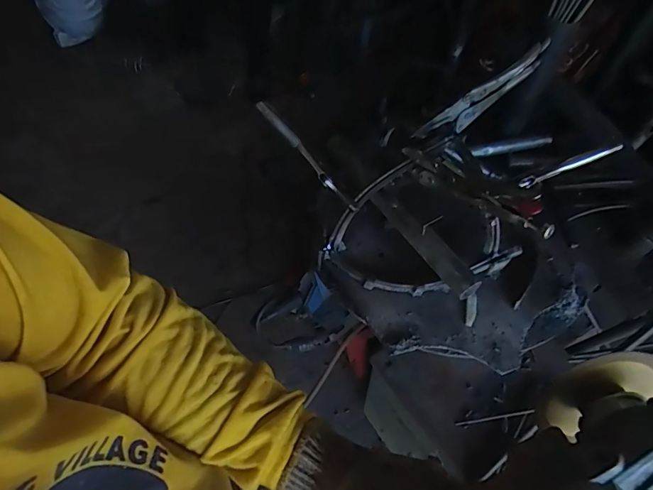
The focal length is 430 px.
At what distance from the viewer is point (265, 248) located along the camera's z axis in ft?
5.833

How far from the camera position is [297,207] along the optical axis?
5.781 ft

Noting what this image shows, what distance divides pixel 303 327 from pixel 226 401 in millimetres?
1068

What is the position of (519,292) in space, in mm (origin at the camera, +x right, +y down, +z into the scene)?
(240, 59, 530)

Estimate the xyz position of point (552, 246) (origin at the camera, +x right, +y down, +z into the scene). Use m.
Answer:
(0.303, 0.001, 0.574)

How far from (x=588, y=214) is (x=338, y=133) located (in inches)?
52.33

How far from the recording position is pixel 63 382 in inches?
10.97

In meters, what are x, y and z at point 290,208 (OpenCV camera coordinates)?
(-0.148, -0.151, 1.762)

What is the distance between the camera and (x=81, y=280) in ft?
0.823

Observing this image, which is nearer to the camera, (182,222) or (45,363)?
(45,363)

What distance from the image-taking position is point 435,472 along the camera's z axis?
0.961ft

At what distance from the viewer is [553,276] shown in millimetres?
556

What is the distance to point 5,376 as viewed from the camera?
0.619 ft

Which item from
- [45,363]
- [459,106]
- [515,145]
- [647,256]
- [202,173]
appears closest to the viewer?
[45,363]

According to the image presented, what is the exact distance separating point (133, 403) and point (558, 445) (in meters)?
0.264

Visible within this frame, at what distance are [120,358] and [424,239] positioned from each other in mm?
361

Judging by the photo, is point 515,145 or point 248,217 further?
point 248,217

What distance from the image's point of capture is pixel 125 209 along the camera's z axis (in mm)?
1700

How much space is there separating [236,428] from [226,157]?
5.350 ft

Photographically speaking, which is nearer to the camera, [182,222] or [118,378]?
[118,378]

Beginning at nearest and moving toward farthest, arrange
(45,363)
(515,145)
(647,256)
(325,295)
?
(45,363)
(647,256)
(515,145)
(325,295)

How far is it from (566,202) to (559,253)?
107 millimetres

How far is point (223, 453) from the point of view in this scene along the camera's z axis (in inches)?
11.64
